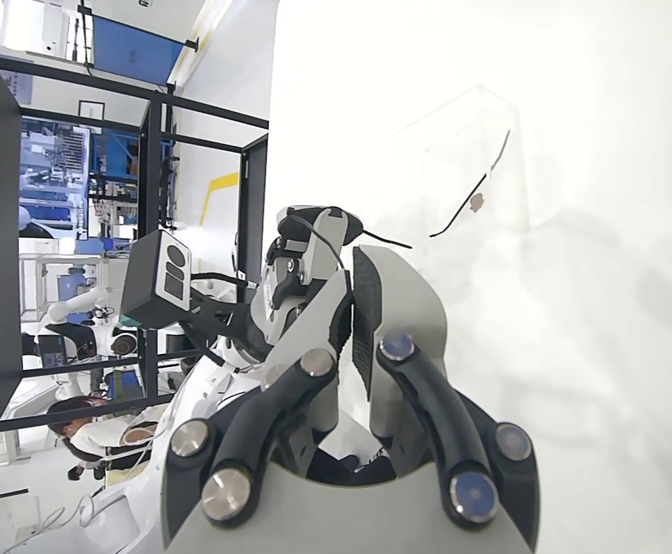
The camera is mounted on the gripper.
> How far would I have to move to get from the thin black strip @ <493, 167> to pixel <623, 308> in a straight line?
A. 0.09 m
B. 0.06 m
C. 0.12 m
C
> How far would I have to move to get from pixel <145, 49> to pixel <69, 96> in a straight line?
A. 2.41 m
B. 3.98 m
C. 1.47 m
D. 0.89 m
D
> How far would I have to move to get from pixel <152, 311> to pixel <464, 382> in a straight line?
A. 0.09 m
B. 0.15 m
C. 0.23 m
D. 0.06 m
C
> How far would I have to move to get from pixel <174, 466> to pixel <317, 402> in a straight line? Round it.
0.03 m
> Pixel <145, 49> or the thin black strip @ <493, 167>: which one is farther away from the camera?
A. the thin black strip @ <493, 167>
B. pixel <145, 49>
B
